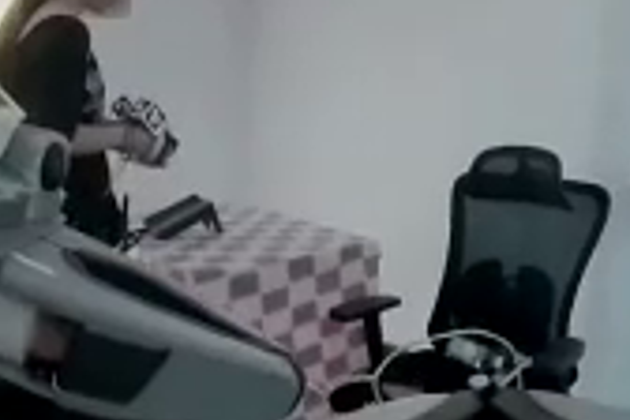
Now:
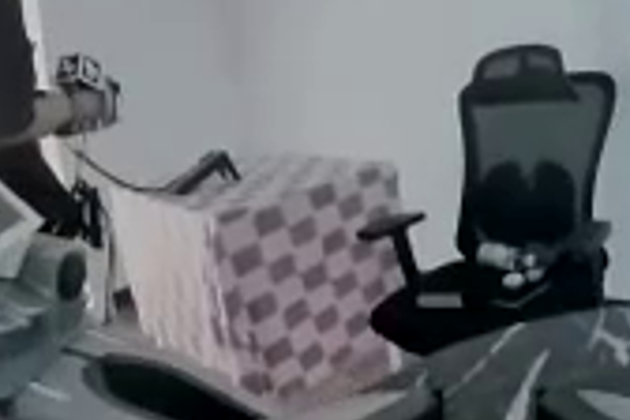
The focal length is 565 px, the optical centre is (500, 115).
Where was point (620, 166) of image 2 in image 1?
[603, 285]
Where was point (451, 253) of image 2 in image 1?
[422, 342]
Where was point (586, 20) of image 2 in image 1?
[590, 131]
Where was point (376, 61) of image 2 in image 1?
[378, 133]
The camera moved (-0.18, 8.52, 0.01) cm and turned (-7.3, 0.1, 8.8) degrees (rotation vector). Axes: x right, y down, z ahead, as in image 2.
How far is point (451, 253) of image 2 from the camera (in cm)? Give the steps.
In image 1: (422, 342)
Lens distortion: too large to triangulate
Depth by eye ≈ 232.8 cm
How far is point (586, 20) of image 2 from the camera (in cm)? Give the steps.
In image 1: (590, 131)
Lens distortion: small
With the camera's turn undone = (590, 131) rotated by (7.3, -0.1, -8.8) degrees = (585, 45)
Disparity in y = 45 - 20 = 25 px
Pixels from centre = 45 - 115 = -70 px
Depth = (focal length · move down - pixels from centre · move ahead) / disparity = (565 · 8.52 - (-70) · 0.01) / 25 = (4813.8 - (-0.7)) / 25 = 4814.5 / 25 = 192.6 cm
